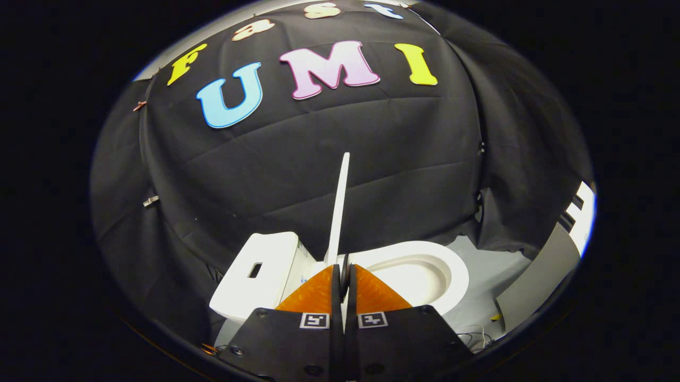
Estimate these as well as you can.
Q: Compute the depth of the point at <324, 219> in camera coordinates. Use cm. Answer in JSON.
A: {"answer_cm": 79.5}
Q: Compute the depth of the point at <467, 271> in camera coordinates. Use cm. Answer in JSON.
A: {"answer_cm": 38.6}
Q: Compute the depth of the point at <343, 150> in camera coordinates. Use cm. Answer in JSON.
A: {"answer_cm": 68.0}
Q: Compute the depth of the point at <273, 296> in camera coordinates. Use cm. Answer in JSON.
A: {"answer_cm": 29.7}
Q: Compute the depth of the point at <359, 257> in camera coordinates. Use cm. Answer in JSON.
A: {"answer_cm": 59.3}
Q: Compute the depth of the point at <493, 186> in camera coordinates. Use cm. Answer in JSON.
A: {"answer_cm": 76.2}
